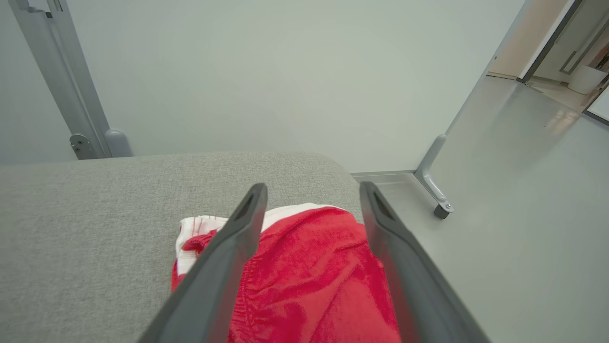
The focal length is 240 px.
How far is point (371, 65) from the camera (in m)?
0.59
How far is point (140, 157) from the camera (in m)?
0.30
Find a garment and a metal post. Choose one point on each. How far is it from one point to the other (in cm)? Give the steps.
Garment: pixel (309, 272), depth ≈ 17.2 cm
Metal post: pixel (72, 95), depth ≈ 44.3 cm
Difference across the image ≈ 51.3 cm
Depth difference = 44.3 − 17.2 = 27.1 cm
Total distance = √(difference across the image² + depth difference²) = √(51.3² + 27.1²) = 58.0 cm
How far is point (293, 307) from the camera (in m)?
0.15
